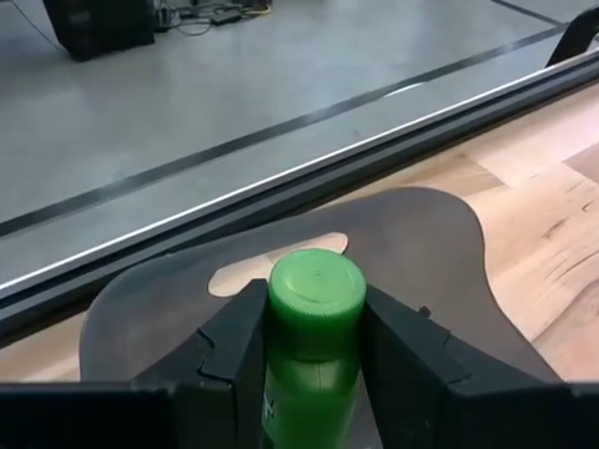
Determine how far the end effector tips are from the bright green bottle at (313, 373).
approx 2.1 cm
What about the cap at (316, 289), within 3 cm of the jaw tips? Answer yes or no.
yes
